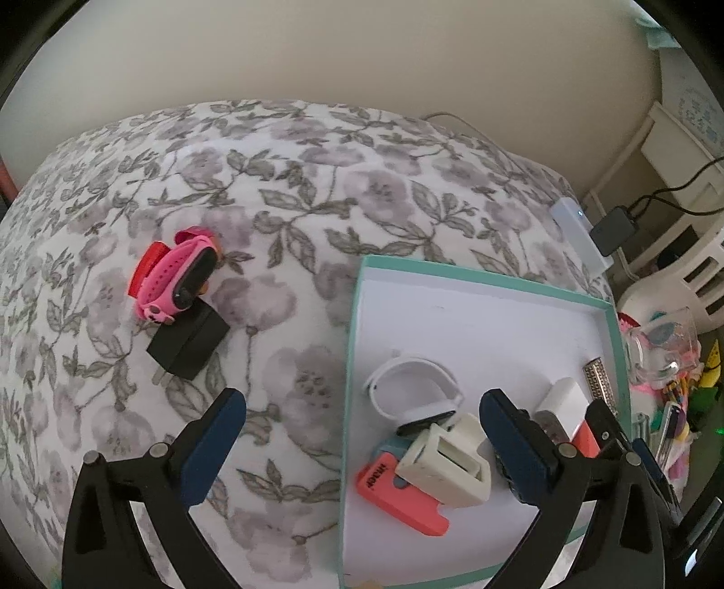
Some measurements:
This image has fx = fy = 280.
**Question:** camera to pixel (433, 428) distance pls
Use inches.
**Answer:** 5.6 in

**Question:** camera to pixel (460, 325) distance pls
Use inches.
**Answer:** 8.2 in

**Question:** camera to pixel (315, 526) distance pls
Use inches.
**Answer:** 5.5 in

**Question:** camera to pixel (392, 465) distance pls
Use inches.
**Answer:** 5.6 in

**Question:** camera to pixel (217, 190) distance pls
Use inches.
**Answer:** 9.3 in

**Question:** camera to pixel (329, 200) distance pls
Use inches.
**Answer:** 9.6 in

